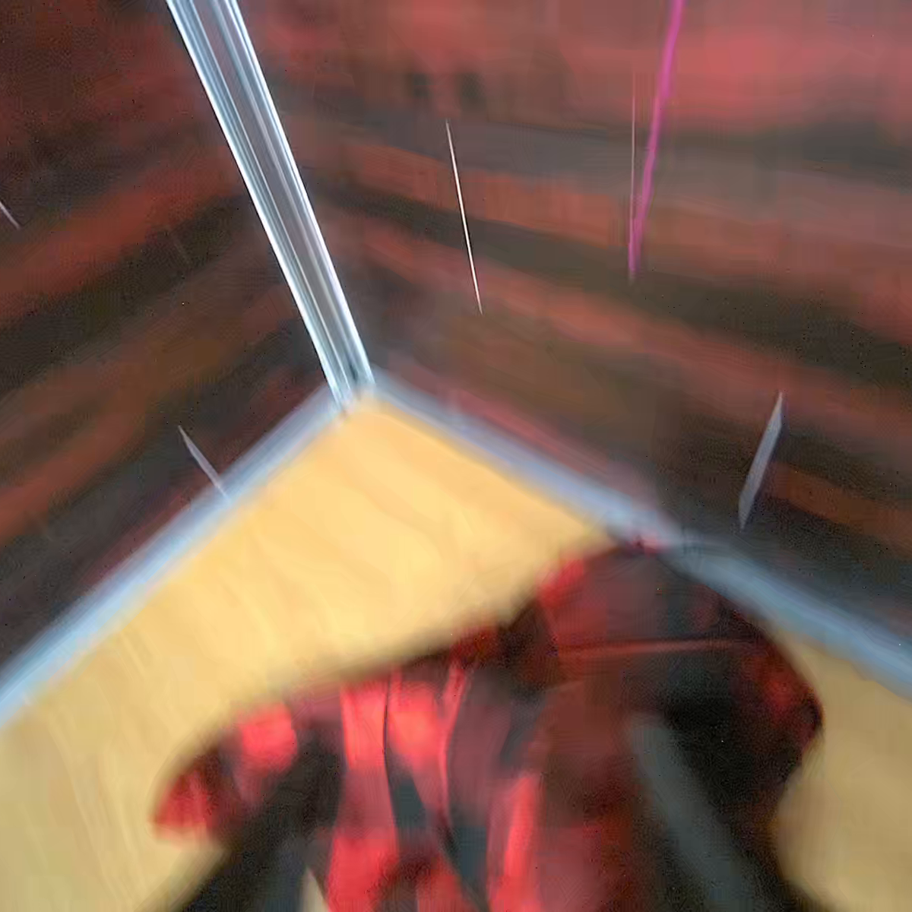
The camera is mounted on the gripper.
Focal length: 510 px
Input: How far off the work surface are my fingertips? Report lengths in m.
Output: The tips are 0.273 meters up.
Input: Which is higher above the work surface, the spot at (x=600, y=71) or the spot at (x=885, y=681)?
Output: It's the spot at (x=600, y=71).
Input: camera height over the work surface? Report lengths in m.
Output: The camera is at 0.376 meters.
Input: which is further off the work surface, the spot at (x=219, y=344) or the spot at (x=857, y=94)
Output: It's the spot at (x=857, y=94).
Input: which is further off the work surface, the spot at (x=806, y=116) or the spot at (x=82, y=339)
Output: The spot at (x=806, y=116) is higher.
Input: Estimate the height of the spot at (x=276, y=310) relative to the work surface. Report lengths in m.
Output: It's 0.087 meters up.
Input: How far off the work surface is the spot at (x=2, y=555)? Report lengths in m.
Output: It's 0.050 meters up.
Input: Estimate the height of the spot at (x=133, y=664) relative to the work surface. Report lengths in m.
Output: It's 0.000 meters up.
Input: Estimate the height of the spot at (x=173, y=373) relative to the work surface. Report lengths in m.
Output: It's 0.093 meters up.
